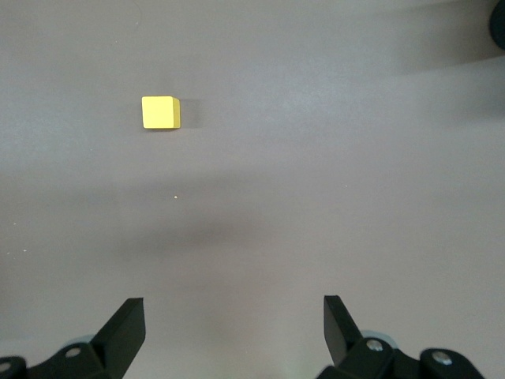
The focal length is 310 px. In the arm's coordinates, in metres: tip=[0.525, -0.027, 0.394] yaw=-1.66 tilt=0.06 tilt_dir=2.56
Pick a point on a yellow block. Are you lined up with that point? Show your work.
Yellow block: at (160, 110)
Spot straight below the gripper: (253, 185)
Offset right in the image ≈ -0.144 m
Offset up in the image ≈ 0.132 m
Image right, in the arm's axes = (cos(yaw), sin(yaw)) = (cos(-1.66), sin(-1.66)) = (-0.089, -0.996)
Image up, in the arm's axes = (-sin(yaw), cos(yaw)) = (0.996, -0.089)
Move = offset right * image right + offset up * image up = -0.144 * (-0.089, -0.996) + 0.132 * (0.996, -0.089) = (0.144, 0.132) m
Goal = tip + move = (0.525, -0.027) + (0.144, 0.132) = (0.669, 0.105) m
Length of the move = sqrt(0.144^2 + 0.132^2) = 0.195 m
Lined up (within 0.02 m)? 0.195 >= 0.02, so no
